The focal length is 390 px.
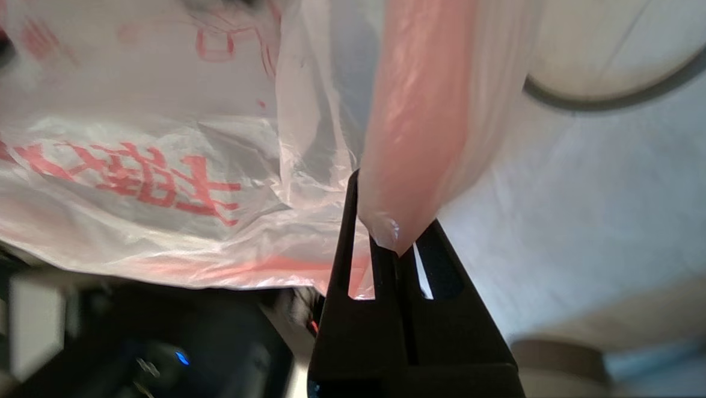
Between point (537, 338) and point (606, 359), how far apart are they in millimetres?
192

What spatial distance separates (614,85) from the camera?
1.700 feet

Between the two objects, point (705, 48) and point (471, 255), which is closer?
point (705, 48)

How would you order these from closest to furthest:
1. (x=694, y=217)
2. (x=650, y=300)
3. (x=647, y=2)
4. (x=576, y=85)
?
(x=647, y=2) < (x=576, y=85) < (x=694, y=217) < (x=650, y=300)

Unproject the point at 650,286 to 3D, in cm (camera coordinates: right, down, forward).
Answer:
(62.5, 18.3, 80.5)

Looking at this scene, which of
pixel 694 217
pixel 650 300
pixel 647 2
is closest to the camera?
pixel 647 2

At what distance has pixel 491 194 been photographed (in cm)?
73.4

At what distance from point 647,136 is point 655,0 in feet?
0.671

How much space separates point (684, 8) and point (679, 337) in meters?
0.826

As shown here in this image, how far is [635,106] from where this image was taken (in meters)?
0.520

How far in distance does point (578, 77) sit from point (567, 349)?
2.751 feet

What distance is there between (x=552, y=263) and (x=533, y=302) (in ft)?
0.594

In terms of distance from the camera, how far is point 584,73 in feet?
1.699

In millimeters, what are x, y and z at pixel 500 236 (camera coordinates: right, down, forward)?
(311, 78, 818)

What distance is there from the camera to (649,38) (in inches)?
18.26

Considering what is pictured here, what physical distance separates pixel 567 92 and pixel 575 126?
6.5cm

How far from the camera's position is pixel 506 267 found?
892mm

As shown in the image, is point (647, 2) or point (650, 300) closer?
point (647, 2)

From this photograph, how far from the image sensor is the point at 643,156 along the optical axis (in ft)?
1.925

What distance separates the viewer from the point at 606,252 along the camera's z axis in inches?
30.24

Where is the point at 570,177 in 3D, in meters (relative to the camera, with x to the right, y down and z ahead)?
(0.371, -0.036, 0.655)

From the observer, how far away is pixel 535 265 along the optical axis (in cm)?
85.9

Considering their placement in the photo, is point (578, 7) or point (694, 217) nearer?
point (578, 7)
